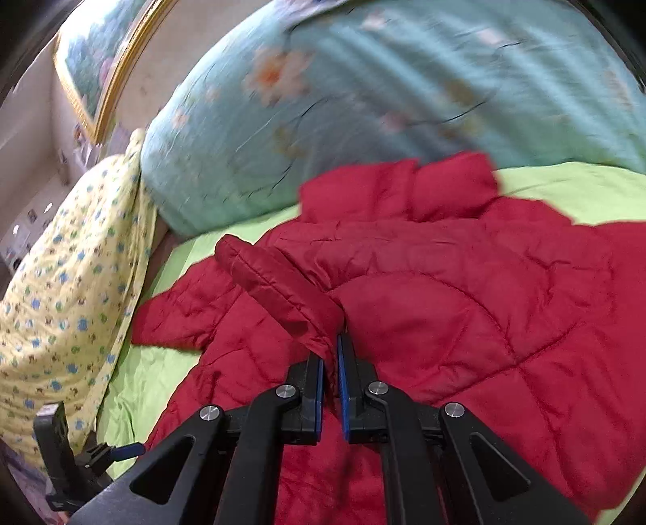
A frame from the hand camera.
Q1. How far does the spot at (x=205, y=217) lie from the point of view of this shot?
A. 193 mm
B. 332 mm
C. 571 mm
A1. C.

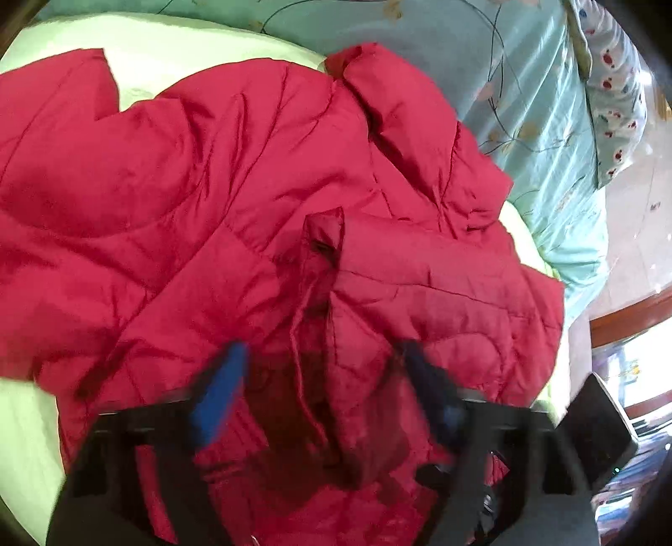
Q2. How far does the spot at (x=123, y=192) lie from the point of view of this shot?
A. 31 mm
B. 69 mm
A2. B.

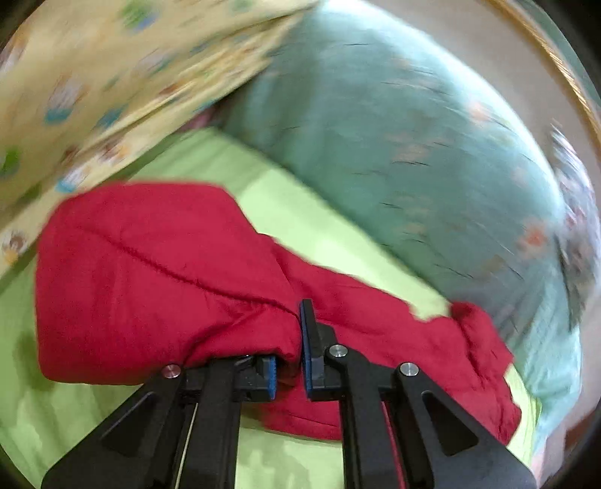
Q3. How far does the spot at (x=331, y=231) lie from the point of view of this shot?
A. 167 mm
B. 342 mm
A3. B.

